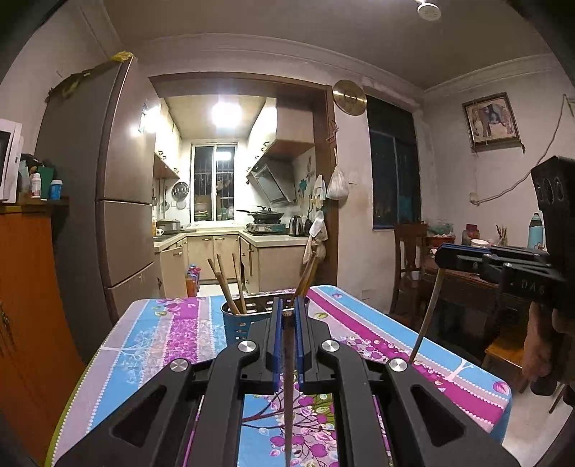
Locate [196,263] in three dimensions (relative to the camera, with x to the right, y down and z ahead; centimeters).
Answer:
(-131.6, 28.0, 305.4)

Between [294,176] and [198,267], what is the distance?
6.138ft

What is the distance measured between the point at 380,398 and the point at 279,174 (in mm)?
2496

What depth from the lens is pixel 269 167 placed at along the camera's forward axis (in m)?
2.364

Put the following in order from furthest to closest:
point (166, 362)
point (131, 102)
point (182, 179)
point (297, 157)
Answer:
point (182, 179), point (297, 157), point (131, 102), point (166, 362)

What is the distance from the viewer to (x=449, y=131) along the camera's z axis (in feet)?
5.545

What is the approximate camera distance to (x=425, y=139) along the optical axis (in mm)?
1973

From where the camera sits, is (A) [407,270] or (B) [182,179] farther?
(B) [182,179]

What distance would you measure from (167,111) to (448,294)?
306.5 cm

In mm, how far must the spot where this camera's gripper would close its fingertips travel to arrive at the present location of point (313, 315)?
523

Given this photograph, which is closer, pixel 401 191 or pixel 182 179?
pixel 401 191

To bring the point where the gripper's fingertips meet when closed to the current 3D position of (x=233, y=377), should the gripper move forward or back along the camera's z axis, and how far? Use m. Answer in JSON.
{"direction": "back", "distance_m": 0.067}

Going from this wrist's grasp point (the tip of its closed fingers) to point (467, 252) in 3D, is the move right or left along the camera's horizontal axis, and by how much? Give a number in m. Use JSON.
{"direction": "right", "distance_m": 0.149}

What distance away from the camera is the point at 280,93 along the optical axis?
158.4cm

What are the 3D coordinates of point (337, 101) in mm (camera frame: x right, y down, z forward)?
(434, -1208, 1556)

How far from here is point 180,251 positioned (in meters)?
1.920

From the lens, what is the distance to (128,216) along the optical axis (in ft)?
2.766

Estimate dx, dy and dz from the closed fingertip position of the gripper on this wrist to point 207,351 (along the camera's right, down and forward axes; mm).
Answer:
(-173, 198, 290)

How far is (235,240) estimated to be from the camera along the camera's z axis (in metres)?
3.171

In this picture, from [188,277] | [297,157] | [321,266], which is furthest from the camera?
[188,277]

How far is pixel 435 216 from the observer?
2070 millimetres

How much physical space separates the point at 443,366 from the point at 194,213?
12.287 feet

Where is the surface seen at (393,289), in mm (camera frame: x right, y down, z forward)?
(1038, 433, 1945)

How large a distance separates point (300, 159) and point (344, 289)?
55.82 inches

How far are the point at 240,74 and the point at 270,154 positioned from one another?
990 mm

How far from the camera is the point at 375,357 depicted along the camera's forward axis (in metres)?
0.397

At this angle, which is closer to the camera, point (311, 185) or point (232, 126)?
point (311, 185)
